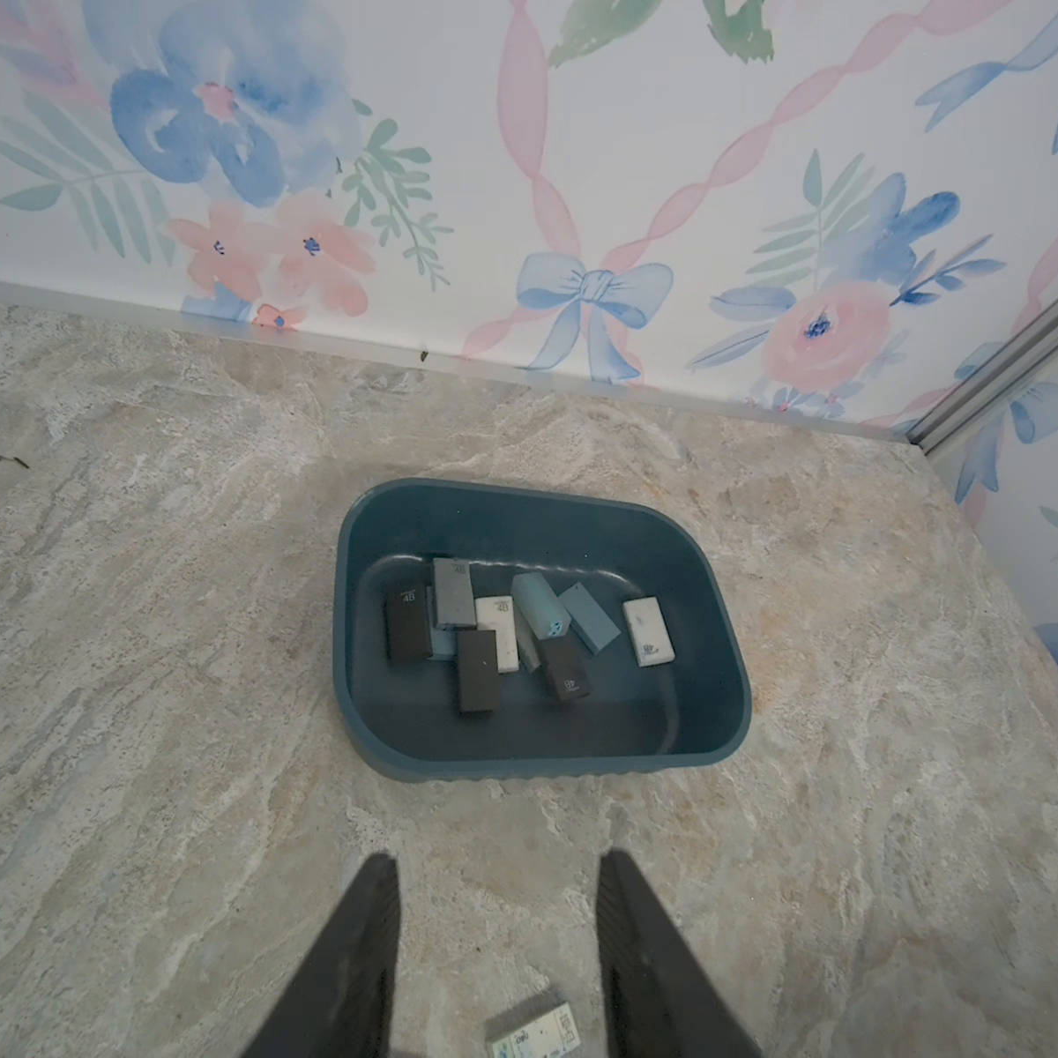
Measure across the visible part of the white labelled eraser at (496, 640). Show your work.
True size ≈ 4.5 cm
Edges: (493, 596), (499, 671)
Size in pixels = √((499 - 493)² + (671 - 596)²) = 75 px
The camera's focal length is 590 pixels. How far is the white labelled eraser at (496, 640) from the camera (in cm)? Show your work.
Distance from the camera = focal length × true size / size in pixels = 590 × 4.5 / 75 = 35.4 cm
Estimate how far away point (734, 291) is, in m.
0.553
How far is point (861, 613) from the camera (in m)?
0.525
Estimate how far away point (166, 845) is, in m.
0.281
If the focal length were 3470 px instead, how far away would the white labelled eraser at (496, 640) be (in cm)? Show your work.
Distance from the camera = focal length × true size / size in pixels = 3470 × 4.5 / 75 = 208.2 cm
